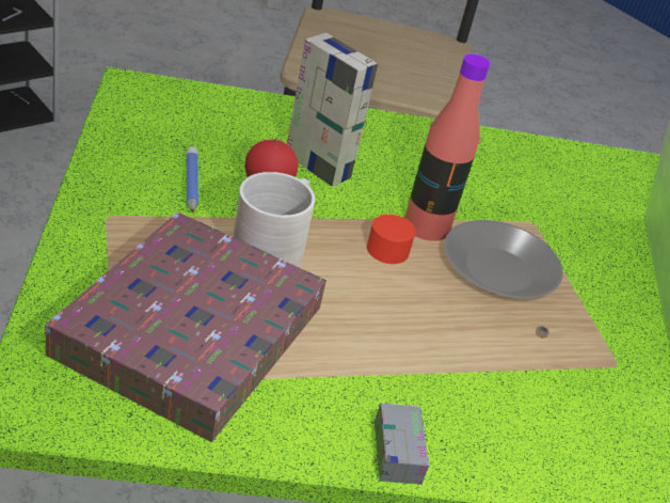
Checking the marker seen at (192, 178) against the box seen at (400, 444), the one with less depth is the box.
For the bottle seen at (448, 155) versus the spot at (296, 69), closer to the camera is the bottle seen at (448, 155).
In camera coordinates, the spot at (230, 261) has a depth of 100.4 cm.
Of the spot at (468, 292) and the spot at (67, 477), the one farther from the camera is the spot at (67, 477).
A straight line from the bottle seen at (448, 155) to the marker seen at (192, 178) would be 30.9 cm long.
